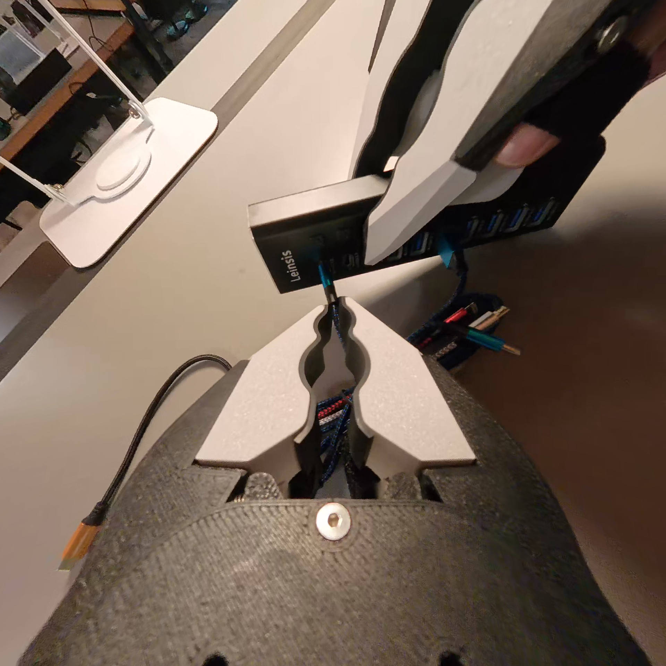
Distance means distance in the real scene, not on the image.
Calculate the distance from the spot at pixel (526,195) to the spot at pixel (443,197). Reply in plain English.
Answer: The spot at pixel (526,195) and the spot at pixel (443,197) sit about 2.7 inches from each other.
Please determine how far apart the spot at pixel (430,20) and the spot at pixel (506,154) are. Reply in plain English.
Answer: The estimated distance from the spot at pixel (506,154) to the spot at pixel (430,20) is 2.1 inches.
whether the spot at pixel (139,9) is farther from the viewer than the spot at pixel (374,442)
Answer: Yes.
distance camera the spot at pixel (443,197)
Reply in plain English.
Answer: Relative to the camera, the spot at pixel (443,197) sits at a depth of 4.1 inches.
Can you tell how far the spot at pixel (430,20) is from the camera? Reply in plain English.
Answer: From the lens, the spot at pixel (430,20) is about 3.8 inches away.
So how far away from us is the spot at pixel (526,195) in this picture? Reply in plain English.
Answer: From the lens, the spot at pixel (526,195) is about 5.5 inches away.
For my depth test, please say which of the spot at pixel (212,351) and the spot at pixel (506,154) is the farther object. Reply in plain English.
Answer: As for the spot at pixel (212,351) and the spot at pixel (506,154), the farther away is the spot at pixel (212,351).
